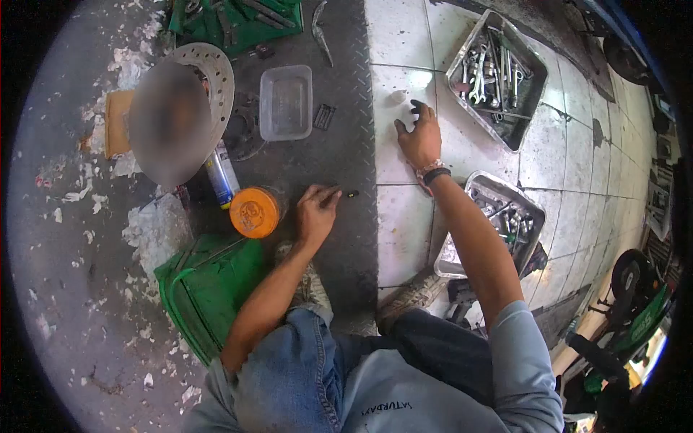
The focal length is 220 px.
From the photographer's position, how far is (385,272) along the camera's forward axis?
600 millimetres

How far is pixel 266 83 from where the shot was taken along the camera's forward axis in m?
0.45

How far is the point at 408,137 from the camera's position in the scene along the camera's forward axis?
1.350 feet

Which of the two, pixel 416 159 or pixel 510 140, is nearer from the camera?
pixel 416 159

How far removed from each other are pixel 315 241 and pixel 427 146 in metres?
0.30

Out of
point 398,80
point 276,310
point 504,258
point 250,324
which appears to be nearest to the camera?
point 504,258

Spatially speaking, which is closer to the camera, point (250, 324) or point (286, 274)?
point (250, 324)

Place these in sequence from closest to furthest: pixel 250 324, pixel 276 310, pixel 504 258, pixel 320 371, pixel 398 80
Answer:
pixel 320 371 → pixel 504 258 → pixel 250 324 → pixel 276 310 → pixel 398 80

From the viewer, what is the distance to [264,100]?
456 millimetres

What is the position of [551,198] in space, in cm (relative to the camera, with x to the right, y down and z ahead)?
(73.5, -5.6, 54.5)

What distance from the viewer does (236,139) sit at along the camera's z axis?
487mm

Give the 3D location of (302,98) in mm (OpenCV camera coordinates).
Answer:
(-106, -272, 463)

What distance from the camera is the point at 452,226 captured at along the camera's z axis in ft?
1.18

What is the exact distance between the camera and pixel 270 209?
37.5 cm

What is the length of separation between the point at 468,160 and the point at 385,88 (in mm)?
281

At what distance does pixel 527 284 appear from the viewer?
2.129ft

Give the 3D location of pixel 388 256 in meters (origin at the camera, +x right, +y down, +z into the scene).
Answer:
(0.109, 0.114, 0.588)

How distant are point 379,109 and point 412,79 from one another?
11.9cm

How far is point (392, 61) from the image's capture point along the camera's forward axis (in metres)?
0.44

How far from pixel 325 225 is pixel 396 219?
0.19m

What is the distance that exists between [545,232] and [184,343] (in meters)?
1.23

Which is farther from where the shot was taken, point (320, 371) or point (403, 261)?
point (403, 261)

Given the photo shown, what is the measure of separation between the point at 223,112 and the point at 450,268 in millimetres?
604
